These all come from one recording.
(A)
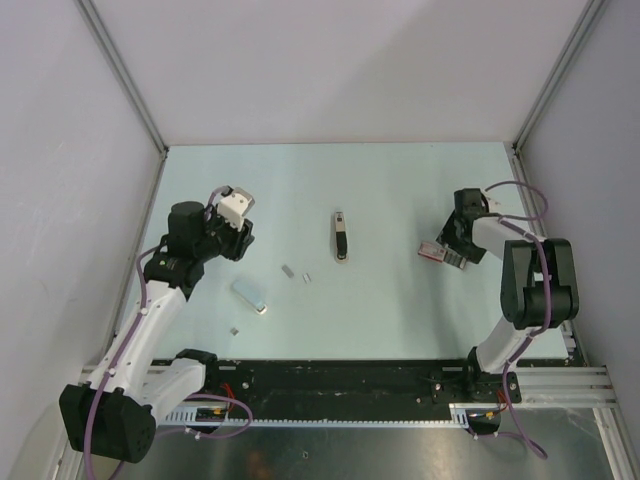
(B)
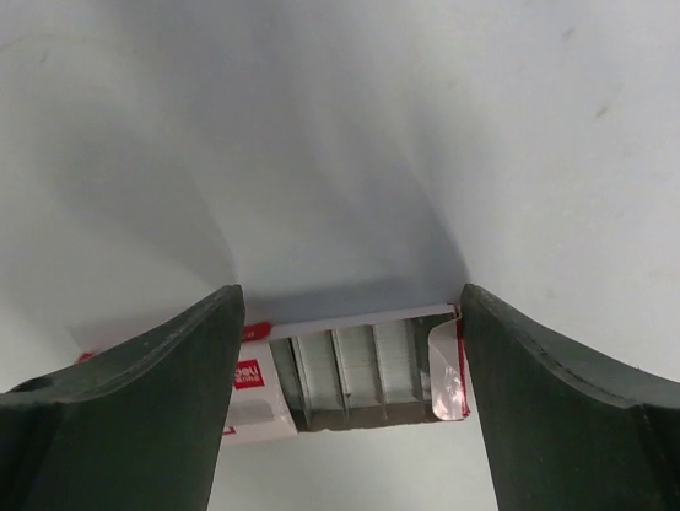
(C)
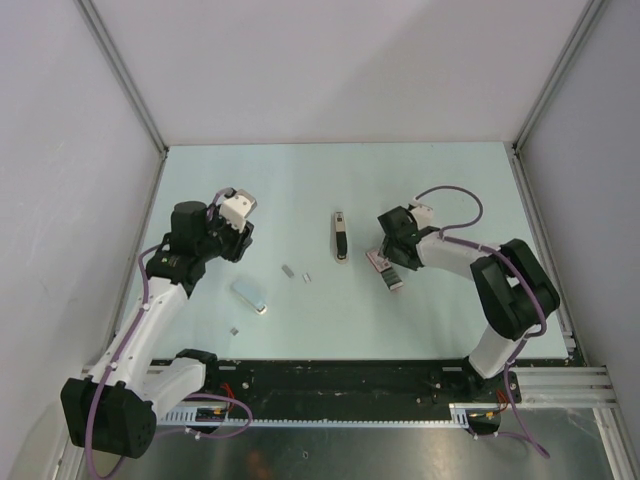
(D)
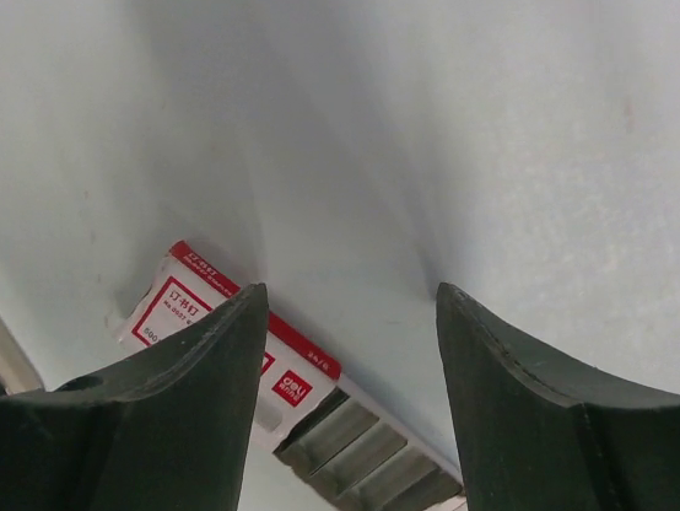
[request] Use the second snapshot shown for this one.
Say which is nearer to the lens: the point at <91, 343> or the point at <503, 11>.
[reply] The closer one is the point at <503, 11>.
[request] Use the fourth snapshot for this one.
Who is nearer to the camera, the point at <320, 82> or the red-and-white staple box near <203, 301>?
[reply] That's the point at <320, 82>.
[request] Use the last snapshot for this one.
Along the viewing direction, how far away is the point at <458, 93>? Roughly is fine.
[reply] Close to 13 cm.
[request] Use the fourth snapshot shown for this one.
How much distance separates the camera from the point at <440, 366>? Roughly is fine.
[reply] Depth: 16 cm.
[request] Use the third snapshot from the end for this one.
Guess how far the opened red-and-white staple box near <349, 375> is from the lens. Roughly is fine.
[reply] It's 16 cm away.
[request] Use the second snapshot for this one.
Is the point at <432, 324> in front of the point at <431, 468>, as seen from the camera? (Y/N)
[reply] Y
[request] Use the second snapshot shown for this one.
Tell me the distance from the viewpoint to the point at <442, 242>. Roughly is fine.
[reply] It's roughly 14 cm from the lens.
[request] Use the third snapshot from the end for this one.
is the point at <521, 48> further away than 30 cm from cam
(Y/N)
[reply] N
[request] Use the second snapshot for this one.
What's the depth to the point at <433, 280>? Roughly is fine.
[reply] It's 15 cm away.
